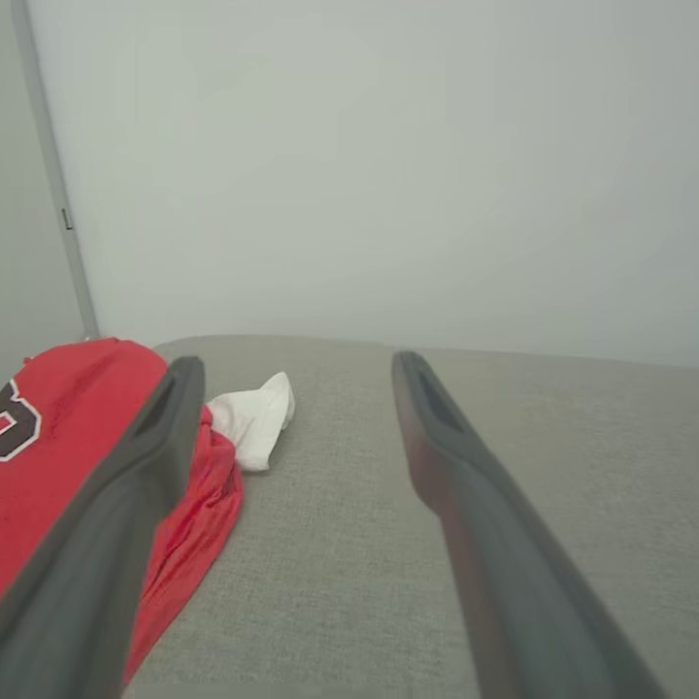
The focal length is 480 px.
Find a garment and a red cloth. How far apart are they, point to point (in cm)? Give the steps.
Garment: at (254, 414), depth ≈ 34.9 cm
Red cloth: at (60, 414), depth ≈ 34.2 cm
Difference in the image plane ≈ 14.1 cm
Depth difference = 34.9 - 34.2 = 0.7 cm
Total distance = √(difference in the image plane² + depth difference²) = √(14.1² + 0.7²) = 14.1 cm
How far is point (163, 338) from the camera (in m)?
0.85
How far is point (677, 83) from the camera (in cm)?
54.0
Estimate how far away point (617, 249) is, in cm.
62.1
